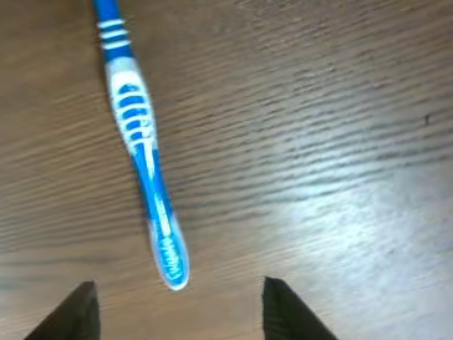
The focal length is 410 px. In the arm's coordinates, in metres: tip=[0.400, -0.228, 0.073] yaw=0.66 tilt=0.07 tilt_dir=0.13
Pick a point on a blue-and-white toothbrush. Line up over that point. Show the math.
Blue-and-white toothbrush: at (131, 102)
Going straight down, the gripper lands at: (159, 153)
Gap right in the picture ≈ -0.011 m
Gap up in the picture ≈ 0.022 m
Picture right, in the arm's axes = (cos(yaw), sin(yaw)) = (cos(0.66), sin(0.66)) = (0.790, 0.613)
Picture up, in the arm's axes = (-sin(yaw), cos(yaw)) = (-0.613, 0.790)
Move = gap right × picture right + gap up × picture up = -0.011 × (0.790, 0.613) + 0.022 × (-0.613, 0.790) = (-0.022, 0.011) m
Target = tip + move = (0.400, -0.228) + (-0.022, 0.011) = (0.378, -0.217) m
Length of the move = √((-0.022)² + 0.011²) = 0.025 m
Lined up before the move (within 0.02 m)? 0.025 ≥ 0.02, so no
